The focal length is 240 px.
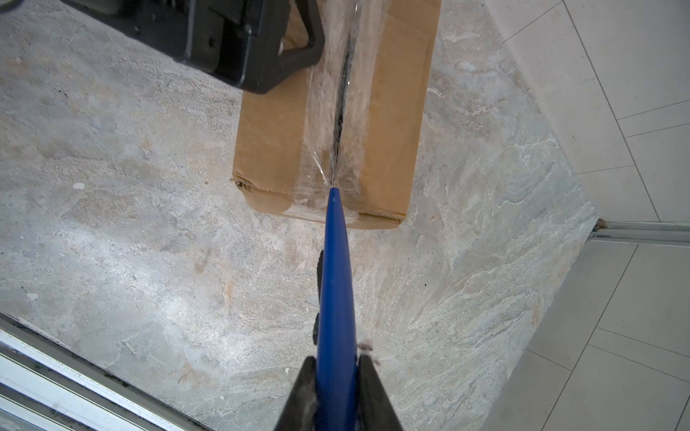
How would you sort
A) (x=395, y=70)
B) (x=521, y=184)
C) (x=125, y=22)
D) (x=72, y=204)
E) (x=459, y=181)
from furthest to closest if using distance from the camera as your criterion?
(x=521, y=184) → (x=459, y=181) → (x=72, y=204) → (x=395, y=70) → (x=125, y=22)

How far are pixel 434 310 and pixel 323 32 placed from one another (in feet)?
1.272

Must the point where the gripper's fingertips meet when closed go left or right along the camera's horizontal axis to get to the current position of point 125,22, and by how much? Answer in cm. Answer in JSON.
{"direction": "left", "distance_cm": 8.3}

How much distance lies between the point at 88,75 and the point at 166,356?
0.290 m

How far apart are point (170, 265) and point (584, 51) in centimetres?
66.8

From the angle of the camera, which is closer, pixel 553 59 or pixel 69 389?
pixel 69 389

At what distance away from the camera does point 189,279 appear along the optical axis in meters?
0.284

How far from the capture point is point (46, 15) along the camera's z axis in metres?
0.233

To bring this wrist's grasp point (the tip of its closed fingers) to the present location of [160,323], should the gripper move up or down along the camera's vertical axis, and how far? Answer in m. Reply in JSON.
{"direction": "down", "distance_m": 0.046}

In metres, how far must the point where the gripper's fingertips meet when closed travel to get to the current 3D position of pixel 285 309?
0.240

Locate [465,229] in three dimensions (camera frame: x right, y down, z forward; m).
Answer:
(0.228, -0.005, 0.415)

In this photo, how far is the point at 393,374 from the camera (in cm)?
38.3

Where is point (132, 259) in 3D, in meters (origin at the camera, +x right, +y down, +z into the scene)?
(-0.219, 0.027, 0.265)

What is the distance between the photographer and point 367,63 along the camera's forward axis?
0.559ft

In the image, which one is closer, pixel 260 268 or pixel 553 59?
pixel 260 268

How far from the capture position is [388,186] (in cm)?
17.9

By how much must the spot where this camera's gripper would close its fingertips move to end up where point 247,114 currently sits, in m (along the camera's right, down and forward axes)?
(-0.052, -0.119, 0.056)

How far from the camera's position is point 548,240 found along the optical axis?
1.594ft

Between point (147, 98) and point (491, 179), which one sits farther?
point (491, 179)

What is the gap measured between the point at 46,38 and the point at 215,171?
181 mm

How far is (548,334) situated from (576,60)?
49.1 centimetres

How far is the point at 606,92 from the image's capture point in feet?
1.325

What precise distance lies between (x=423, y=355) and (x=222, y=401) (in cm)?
30.4

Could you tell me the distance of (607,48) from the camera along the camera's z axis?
14.51 inches

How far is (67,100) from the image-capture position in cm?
24.1

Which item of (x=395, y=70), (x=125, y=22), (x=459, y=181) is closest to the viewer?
(x=125, y=22)

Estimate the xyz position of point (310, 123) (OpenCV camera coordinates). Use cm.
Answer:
(-1.5, -6.8, 16.1)
